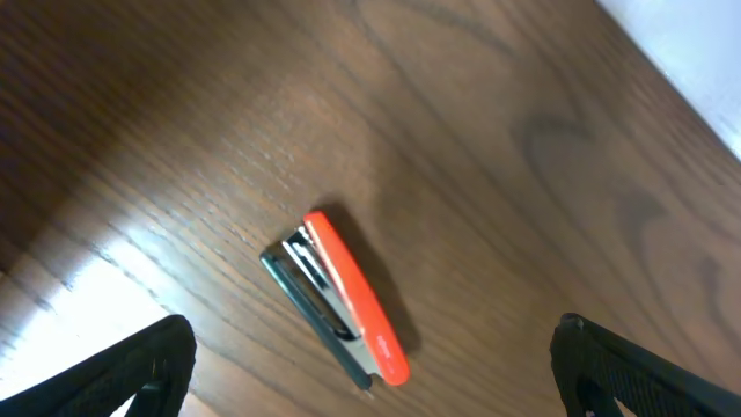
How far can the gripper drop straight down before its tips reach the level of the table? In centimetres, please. The drop is 12.1 cm.
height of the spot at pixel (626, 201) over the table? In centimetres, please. Its height is 0.0 cm.
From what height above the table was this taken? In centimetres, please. It's 21.2 cm up.
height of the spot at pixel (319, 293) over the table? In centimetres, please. Its height is 1.5 cm.
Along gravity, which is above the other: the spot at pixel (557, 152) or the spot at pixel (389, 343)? It's the spot at pixel (389, 343).
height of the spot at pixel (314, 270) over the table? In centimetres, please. Its height is 1.7 cm.
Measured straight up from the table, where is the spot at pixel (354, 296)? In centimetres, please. It's 2.1 cm up.
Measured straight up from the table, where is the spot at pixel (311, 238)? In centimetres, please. It's 1.8 cm up.
